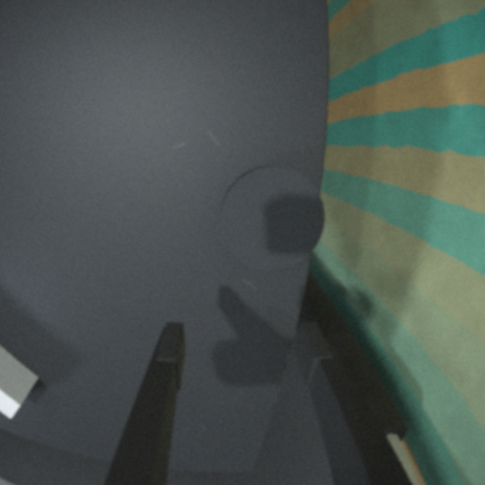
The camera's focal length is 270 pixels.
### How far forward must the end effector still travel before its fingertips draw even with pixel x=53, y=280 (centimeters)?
7.4 centimeters

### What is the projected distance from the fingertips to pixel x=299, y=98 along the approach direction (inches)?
3.0 inches

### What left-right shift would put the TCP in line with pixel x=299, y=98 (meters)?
0.037 meters to the right

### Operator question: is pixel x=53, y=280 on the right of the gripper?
no

